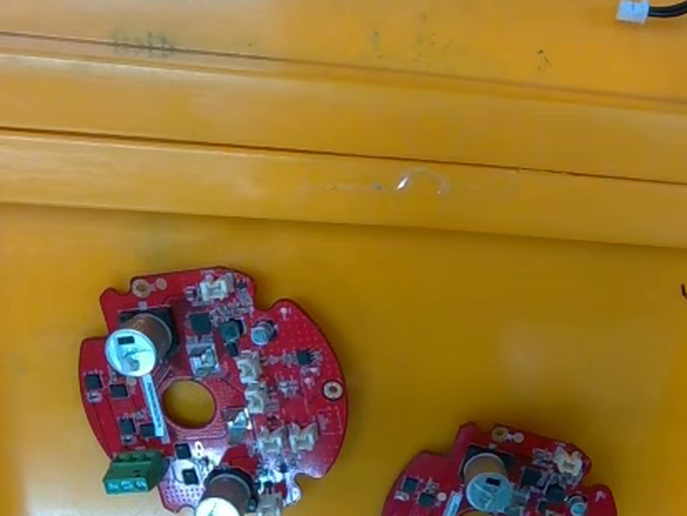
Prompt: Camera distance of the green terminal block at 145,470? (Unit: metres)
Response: 0.221 m

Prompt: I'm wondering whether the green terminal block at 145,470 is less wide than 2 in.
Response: yes

